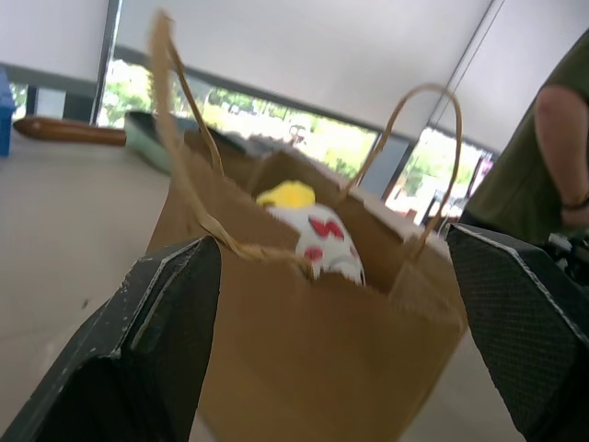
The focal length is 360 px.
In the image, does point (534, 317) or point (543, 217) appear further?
point (543, 217)

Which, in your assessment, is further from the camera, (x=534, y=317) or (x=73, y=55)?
(x=73, y=55)

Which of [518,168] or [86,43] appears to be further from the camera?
[518,168]

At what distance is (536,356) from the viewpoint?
0.064 meters

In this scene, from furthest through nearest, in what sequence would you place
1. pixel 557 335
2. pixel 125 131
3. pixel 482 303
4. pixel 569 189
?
pixel 569 189
pixel 125 131
pixel 482 303
pixel 557 335

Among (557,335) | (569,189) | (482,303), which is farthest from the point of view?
(569,189)

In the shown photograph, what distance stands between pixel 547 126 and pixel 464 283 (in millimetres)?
978

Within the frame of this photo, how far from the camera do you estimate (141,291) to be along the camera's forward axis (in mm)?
65

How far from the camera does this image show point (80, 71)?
0.669 meters

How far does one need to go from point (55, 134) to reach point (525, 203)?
104.4 cm

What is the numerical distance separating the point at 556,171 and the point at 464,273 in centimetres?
99.9

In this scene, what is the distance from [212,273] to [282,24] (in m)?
0.960

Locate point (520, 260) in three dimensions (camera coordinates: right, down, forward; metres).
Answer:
(0.044, 0.008, 0.071)

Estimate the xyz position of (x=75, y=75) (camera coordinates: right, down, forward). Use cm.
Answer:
(-40.3, -26.4, 66.6)

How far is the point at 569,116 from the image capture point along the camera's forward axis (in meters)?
0.831

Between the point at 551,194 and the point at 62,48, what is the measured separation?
3.707 ft

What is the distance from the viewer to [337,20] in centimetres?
100.2

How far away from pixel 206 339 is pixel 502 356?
6.5cm

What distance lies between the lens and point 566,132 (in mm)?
841

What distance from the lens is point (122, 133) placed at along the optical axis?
21.04 inches

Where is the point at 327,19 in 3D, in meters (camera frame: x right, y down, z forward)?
(0.090, -0.541, 0.982)

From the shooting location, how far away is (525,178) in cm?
94.8

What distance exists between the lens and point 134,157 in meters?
0.550
